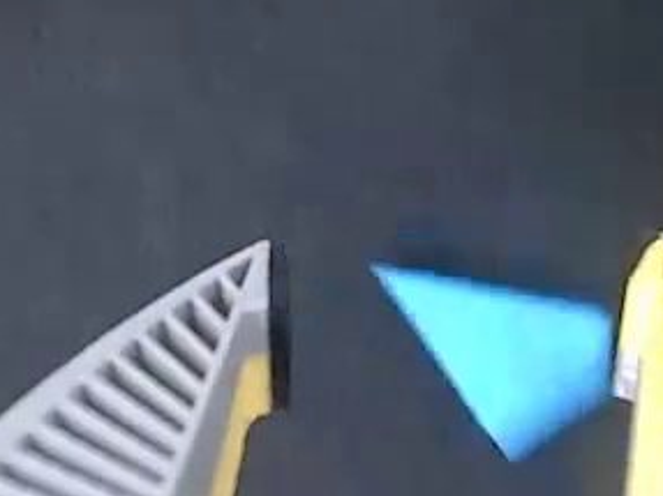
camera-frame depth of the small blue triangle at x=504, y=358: 7.0 inches.
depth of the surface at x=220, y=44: 7.2 inches.
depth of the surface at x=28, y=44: 7.5 inches.
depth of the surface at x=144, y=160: 7.4 inches.
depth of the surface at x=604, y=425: 7.0 inches.
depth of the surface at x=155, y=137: 7.4 inches.
